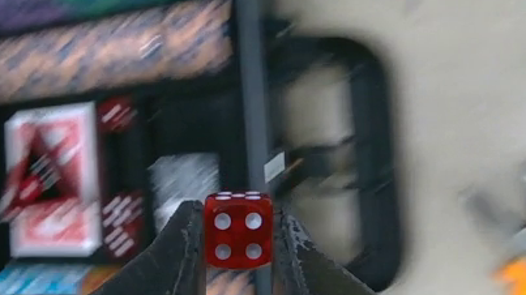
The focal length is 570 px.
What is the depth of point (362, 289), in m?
0.087
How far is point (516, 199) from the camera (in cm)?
28.1
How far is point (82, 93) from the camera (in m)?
0.360
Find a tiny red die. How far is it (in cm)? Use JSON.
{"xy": [238, 230], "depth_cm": 13.7}
